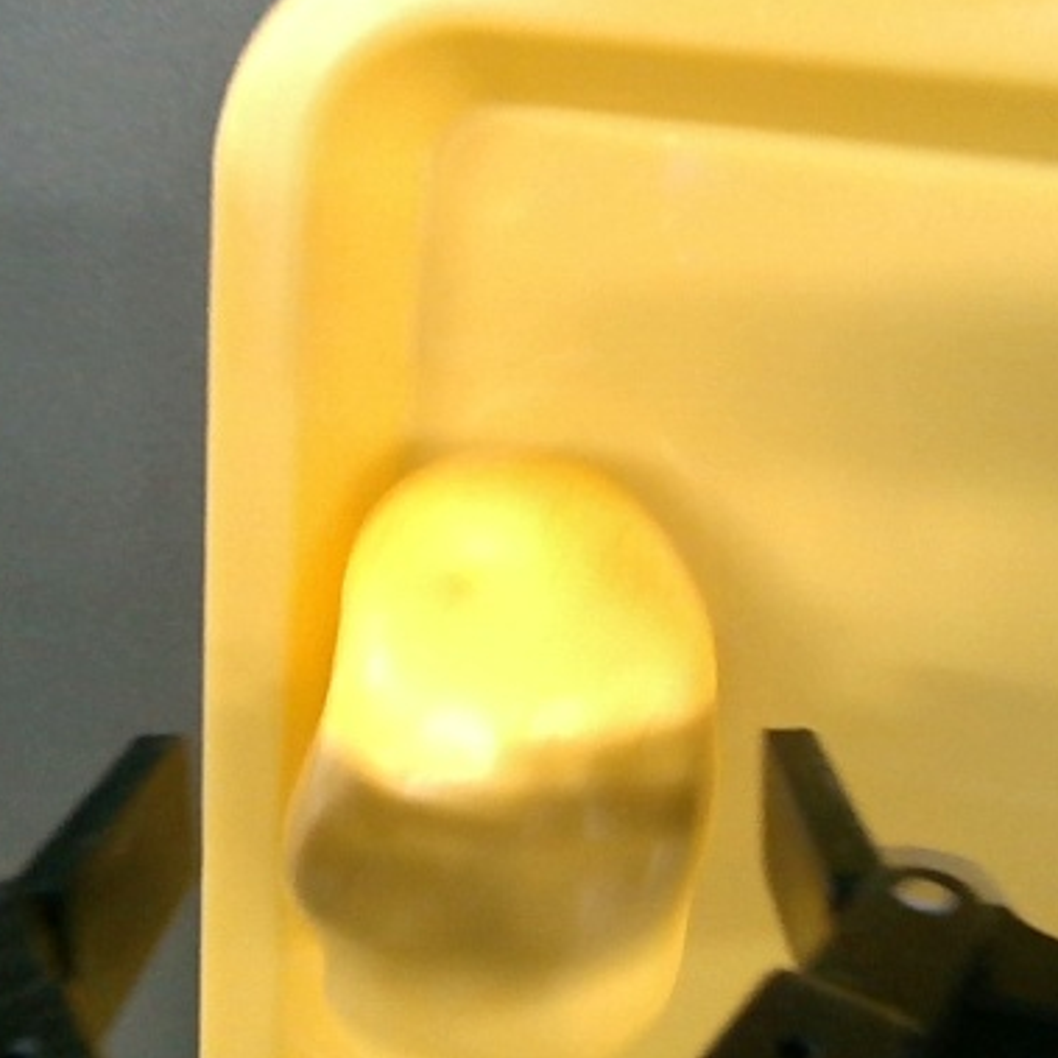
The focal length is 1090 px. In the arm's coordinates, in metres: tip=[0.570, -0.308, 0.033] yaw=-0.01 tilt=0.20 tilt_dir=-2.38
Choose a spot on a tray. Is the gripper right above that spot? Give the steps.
Tray: at (981, 300)
Going straight down, the gripper lands at: (479, 811)
Gap right in the picture ≈ 0.076 m
Gap up in the picture ≈ 0.073 m
Picture right, in the arm's axes = (cos(yaw), sin(yaw)) = (cos(-0.01), sin(-0.01)) = (1.000, -0.010)
Picture up, in the arm's axes = (-sin(yaw), cos(yaw)) = (0.010, 1.000)
Move = gap right × picture right + gap up × picture up = 0.076 × (1.000, -0.010) + 0.073 × (0.010, 1.000) = (0.077, 0.072) m
New position = tip + move = (0.570, -0.308) + (0.077, 0.072) = (0.647, -0.236) m
Distance to move = √(0.077² + 0.072²) = 0.105 m
Lined up (within 0.02 m)? 0.105 ≥ 0.02, so no
